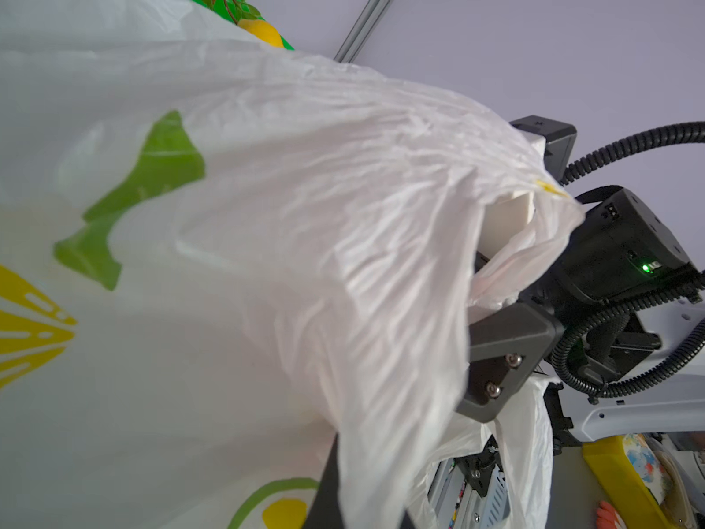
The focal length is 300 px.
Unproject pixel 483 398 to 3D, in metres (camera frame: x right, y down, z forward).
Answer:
(0.057, 0.054, 0.127)

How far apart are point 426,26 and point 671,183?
54.3 cm

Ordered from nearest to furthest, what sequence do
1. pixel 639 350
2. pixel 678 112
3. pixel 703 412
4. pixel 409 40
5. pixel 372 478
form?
pixel 372 478 < pixel 639 350 < pixel 703 412 < pixel 678 112 < pixel 409 40

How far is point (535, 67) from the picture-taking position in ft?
1.808

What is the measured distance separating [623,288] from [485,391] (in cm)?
13.0

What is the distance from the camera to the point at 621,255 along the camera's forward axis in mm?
176

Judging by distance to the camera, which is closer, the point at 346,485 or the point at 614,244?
the point at 346,485

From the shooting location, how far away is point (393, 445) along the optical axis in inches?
2.55

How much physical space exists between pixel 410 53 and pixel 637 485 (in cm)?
101.4

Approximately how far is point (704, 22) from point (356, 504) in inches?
29.24

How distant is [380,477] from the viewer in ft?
0.216

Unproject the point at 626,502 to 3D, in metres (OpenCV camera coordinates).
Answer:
(0.614, 0.497, 0.654)

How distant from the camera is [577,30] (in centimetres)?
50.2

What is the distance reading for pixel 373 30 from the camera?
69.5cm

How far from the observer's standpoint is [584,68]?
1.683 ft

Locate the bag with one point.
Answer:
(266, 229)

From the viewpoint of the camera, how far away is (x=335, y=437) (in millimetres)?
78
